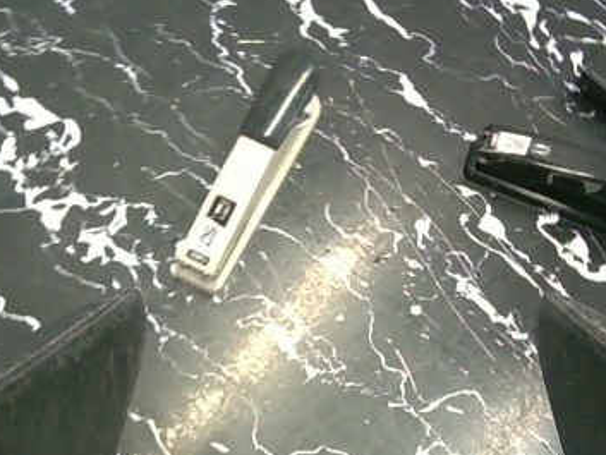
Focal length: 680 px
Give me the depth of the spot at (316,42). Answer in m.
0.480 metres.

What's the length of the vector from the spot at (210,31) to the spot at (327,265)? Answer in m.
0.186 metres.

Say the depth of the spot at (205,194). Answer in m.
0.433 metres.

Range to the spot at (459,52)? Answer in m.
0.489 metres.

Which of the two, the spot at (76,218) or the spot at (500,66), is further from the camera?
The spot at (500,66).

